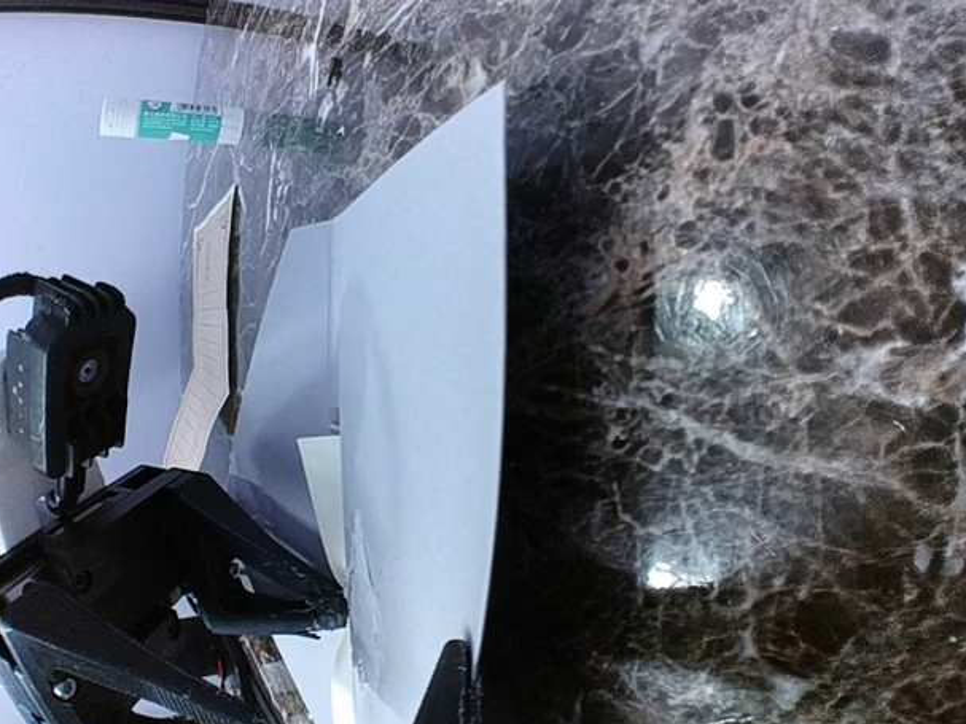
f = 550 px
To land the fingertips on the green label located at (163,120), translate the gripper 179 mm to the left, 114 mm up and 235 mm forward.
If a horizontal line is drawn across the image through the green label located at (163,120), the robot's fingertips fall below it.
